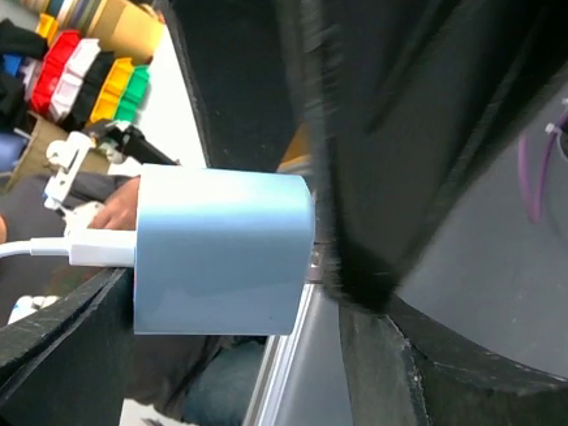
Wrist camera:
Q: From where this photo was taken, how far away is pixel x=115, y=375? Answer in mm. A rough figure will do. Number only.
A: 111
Q: delta depth pixel x=235, y=348 vs pixel x=418, y=382? Answer in mm. A rough figure will do. Number only.
A: 993
Q: ok so pixel x=545, y=215 and pixel x=167, y=87, which one is further away from the camera in this shot
A: pixel x=167, y=87
